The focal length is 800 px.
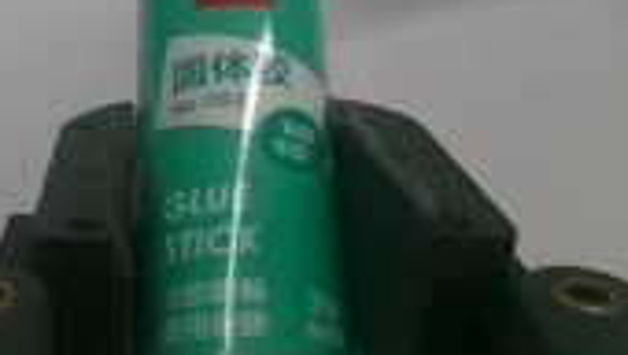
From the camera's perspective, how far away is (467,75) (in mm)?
240

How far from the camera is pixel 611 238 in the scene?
0.702 feet

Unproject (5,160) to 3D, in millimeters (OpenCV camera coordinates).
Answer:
(-73, -4, 180)

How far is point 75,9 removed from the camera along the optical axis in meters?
0.218

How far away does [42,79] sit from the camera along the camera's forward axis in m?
0.198

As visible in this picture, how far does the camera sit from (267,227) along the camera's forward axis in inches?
3.20

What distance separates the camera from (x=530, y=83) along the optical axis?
245 mm

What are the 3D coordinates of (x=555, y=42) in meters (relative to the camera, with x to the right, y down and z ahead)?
(0.071, -0.041, 0.260)

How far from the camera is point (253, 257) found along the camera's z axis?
8.0 centimetres

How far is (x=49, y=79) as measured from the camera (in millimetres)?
199

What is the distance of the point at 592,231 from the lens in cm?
21.4
